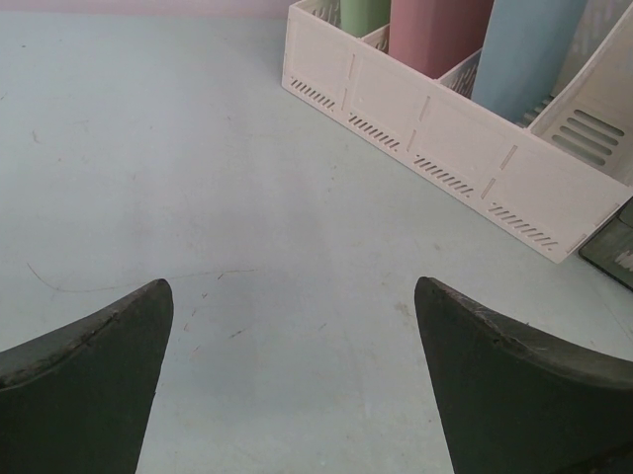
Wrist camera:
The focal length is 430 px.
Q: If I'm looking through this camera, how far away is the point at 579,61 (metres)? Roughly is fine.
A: 0.49 m.
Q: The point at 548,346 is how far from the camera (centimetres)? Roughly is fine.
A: 9 cm.
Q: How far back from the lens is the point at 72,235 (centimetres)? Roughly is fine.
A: 32 cm.
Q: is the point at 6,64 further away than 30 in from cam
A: No.
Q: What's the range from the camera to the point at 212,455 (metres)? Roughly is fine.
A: 0.24 m.
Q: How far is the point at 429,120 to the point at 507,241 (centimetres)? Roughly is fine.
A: 12 cm.
